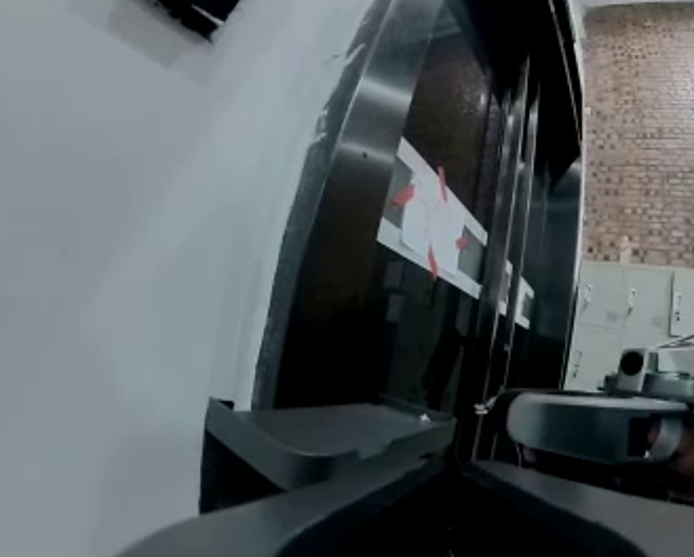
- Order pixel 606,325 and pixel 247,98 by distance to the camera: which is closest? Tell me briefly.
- Depth-wise, of pixel 606,325 and pixel 247,98, the nearer is pixel 247,98.
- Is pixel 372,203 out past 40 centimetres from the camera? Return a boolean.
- False
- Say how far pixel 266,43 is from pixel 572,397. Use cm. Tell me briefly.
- Measured point to point, pixel 266,43 and pixel 572,397 are 33.8 centimetres apart.
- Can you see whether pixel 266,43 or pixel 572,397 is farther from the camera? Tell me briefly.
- Of pixel 266,43 and pixel 572,397, the one farther from the camera is pixel 266,43.
